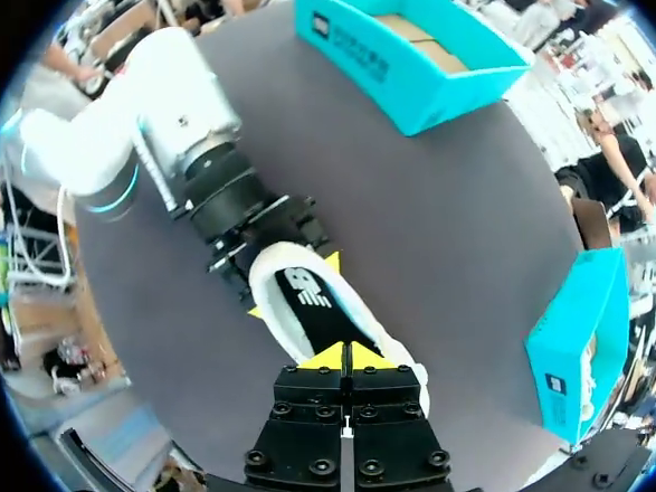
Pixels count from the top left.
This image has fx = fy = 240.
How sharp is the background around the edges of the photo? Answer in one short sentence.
The background around the edges looks soft and lacks fine detail.
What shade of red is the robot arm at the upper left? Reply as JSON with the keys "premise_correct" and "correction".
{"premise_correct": false, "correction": "The robot arm is not red; it is mainly white, with black parts toward its gripper."}
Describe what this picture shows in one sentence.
A wide-angle view from a gripper shows a white robot arm and a white shoe with a dark insole on a grey round table, with teal boxes near the table's edge and people in the background.
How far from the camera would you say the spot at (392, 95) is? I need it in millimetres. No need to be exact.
283
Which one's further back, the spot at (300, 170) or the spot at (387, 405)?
spot at (300, 170)
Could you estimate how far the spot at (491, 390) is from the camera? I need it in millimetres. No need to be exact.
279
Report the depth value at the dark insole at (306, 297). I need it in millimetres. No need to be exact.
255
